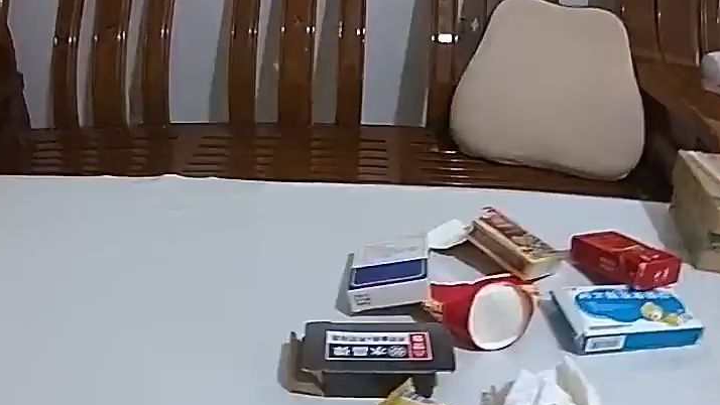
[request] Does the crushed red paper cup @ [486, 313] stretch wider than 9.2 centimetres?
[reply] No
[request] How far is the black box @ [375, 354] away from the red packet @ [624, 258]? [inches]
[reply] 9.1 inches
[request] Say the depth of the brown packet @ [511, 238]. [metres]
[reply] 0.505 metres
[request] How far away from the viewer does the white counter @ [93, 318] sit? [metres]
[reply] 0.440 metres
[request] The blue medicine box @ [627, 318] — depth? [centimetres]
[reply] 44.2 centimetres
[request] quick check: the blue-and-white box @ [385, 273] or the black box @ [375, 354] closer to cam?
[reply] The black box
